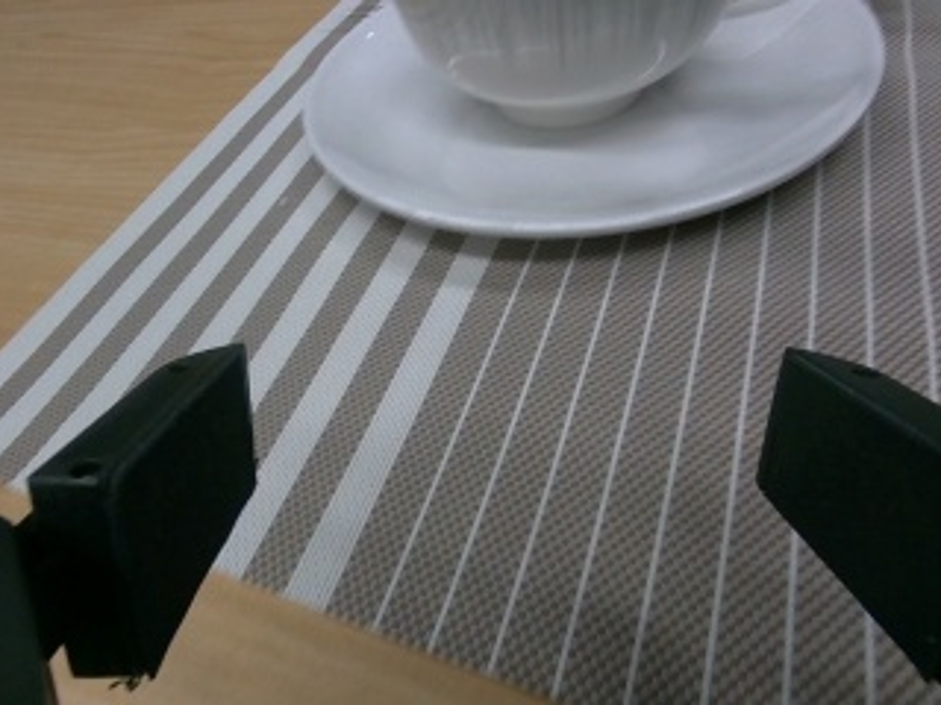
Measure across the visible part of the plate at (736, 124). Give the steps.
Actual span ~ 17.9 cm
Edges: (304, 127), (859, 115)
Span in pixels = sqrt((859 - 304)**2 + (127 - 115)**2) = 555 px
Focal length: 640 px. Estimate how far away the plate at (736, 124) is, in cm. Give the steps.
Distance = focal length * actual span / span in pixels = 640 * 17.9 / 555 = 20.6 cm
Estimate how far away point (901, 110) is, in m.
0.21
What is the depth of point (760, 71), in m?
0.23
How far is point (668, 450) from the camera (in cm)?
14.7
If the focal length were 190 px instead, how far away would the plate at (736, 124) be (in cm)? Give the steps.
Distance = focal length * actual span / span in pixels = 190 * 17.9 / 555 = 6.1 cm
